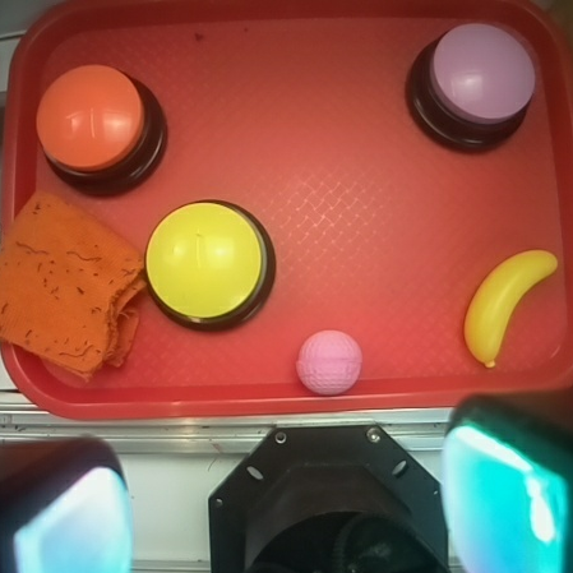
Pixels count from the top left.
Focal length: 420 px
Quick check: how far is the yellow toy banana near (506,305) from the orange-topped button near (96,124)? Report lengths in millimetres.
Approximately 282mm
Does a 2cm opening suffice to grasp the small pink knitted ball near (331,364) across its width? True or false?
False
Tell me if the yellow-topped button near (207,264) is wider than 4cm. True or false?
True
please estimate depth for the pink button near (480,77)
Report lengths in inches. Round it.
Approximately 10in
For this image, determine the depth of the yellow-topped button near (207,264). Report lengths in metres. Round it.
Approximately 0.25m
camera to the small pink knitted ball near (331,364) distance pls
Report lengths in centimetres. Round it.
Approximately 26cm
